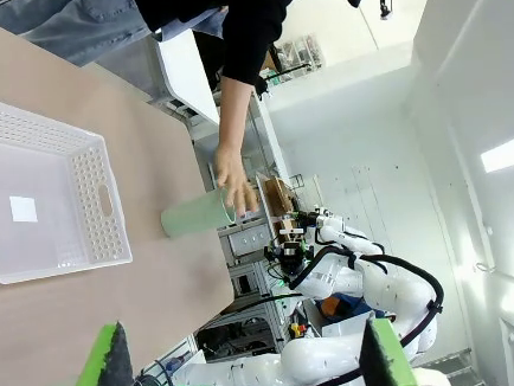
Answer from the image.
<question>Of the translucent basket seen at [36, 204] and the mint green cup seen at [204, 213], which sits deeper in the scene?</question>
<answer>The mint green cup, it's more distant.</answer>
